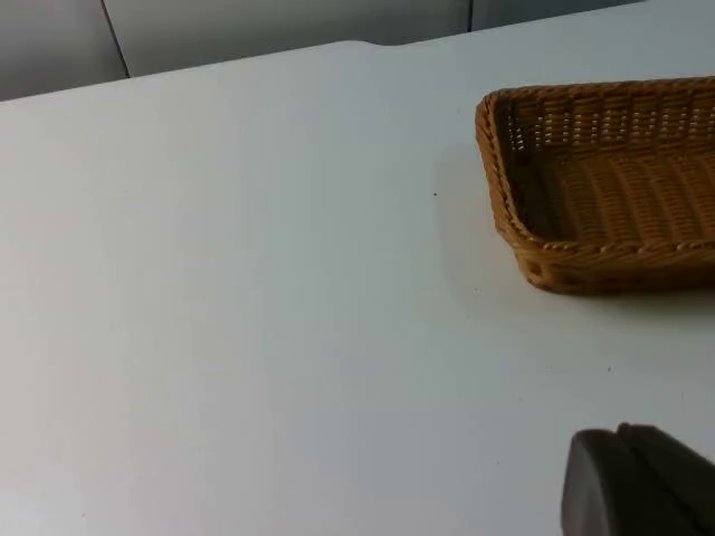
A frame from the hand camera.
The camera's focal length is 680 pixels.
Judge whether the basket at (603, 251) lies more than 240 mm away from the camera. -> Yes.
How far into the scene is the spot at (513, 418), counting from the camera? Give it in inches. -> Maybe 17.2 in.
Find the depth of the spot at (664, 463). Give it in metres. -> It's about 0.104 m away.
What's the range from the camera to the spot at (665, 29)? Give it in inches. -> Roughly 29.0 in from the viewpoint.
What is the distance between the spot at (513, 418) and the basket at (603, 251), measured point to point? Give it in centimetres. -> Just about 12.7 cm.
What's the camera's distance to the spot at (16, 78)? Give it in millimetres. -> 762 mm, roughly.
